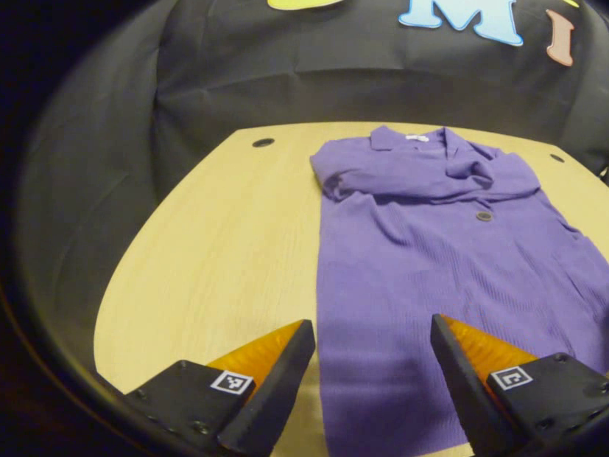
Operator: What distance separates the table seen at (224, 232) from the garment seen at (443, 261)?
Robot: Approx. 30.0 centimetres.
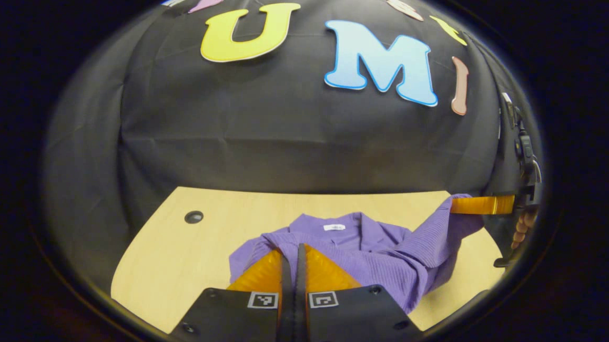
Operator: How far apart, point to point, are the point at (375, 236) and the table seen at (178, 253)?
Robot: Approx. 49.6 centimetres.
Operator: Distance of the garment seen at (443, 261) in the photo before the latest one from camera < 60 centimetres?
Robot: Yes.
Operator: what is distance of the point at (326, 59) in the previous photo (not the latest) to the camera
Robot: Approx. 51.9 centimetres.
